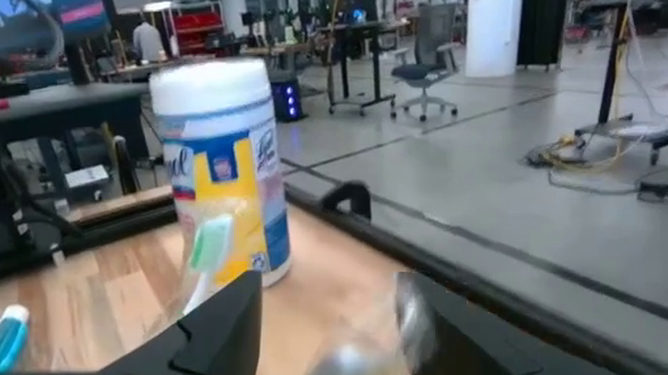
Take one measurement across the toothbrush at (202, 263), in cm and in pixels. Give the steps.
Actual size: about 1.5 cm
Endpoints: (189, 260), (220, 268)
Size in the image = sqrt((220 - 189)^2 + (268 - 260)^2) = 32 px
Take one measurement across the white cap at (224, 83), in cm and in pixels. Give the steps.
Actual size: about 10.0 cm
Endpoints: (152, 96), (267, 76)
Size in the image = sqrt((267 - 152)^2 + (96 - 76)^2) = 117 px
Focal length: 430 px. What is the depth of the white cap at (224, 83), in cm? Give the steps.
Depth = focal length * actual size / size in the image = 430 * 10.0 / 117 = 36.8 cm
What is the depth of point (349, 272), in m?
0.438
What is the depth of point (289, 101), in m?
4.922
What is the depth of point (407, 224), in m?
2.439
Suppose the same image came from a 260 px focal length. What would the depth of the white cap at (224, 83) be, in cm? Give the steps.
Depth = focal length * actual size / size in the image = 260 * 10.0 / 117 = 22.2 cm
